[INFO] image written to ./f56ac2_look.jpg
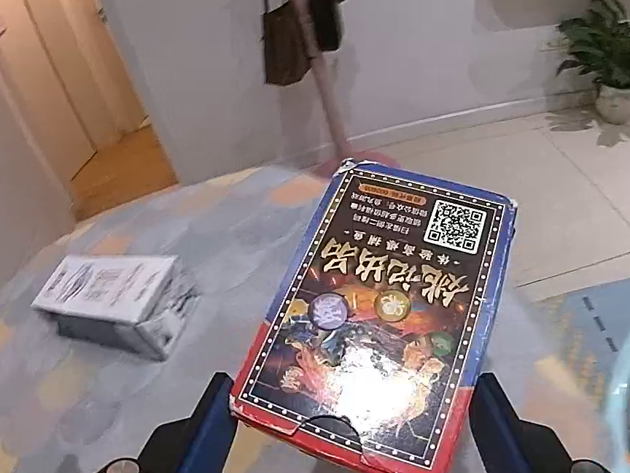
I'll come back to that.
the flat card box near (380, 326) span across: 6 centimetres
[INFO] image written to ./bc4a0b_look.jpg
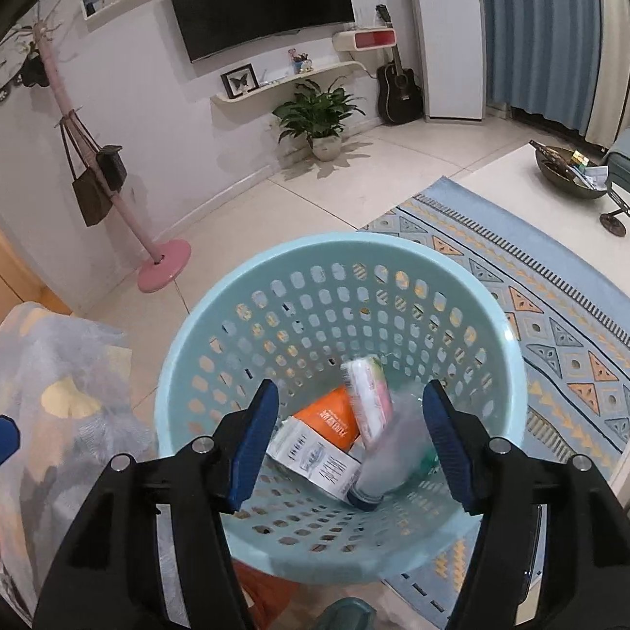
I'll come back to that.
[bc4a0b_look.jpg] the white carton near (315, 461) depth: 30 centimetres
